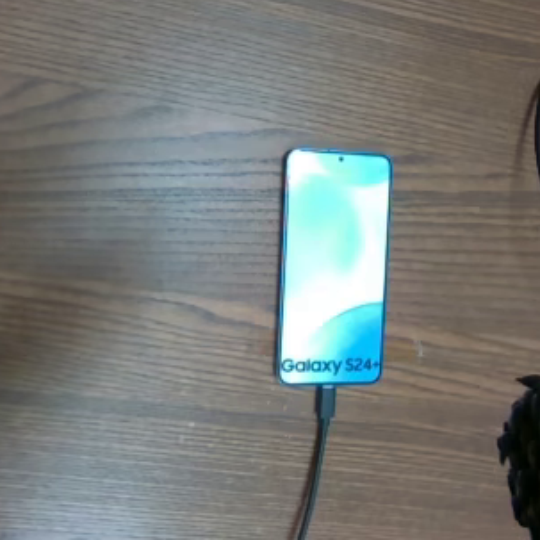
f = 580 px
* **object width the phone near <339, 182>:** 2.9 inches
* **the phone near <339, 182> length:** 6.1 inches
